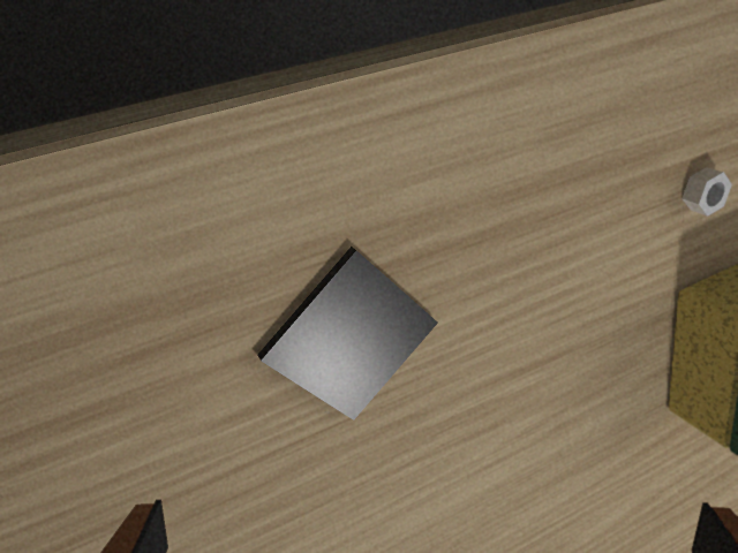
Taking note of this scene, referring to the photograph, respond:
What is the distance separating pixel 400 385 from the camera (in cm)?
23.6

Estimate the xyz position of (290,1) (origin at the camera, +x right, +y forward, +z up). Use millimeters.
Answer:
(-134, 1078, 465)

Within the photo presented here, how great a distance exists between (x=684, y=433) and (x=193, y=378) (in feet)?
0.875

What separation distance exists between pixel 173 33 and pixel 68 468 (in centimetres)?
96.7

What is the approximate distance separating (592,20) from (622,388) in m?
0.168

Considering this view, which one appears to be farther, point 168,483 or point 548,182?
point 548,182

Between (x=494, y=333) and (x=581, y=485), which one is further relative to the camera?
(x=581, y=485)

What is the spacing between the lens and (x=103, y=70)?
3.267ft

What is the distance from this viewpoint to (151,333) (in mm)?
186

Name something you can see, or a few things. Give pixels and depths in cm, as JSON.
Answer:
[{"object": "nut", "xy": [707, 191], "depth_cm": 25.7}, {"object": "tile", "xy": [348, 335], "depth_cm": 21.2}]

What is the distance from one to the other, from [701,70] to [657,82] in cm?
2.2

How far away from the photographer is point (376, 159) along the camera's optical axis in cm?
19.6

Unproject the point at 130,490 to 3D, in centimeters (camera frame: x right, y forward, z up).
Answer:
(-7.6, 20.3, -6.8)

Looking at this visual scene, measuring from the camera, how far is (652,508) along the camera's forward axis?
0.352 meters

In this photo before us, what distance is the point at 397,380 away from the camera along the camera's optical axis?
23.4 cm

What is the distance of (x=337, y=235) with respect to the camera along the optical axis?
200mm

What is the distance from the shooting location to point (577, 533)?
0.328 m

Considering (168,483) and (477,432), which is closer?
(168,483)
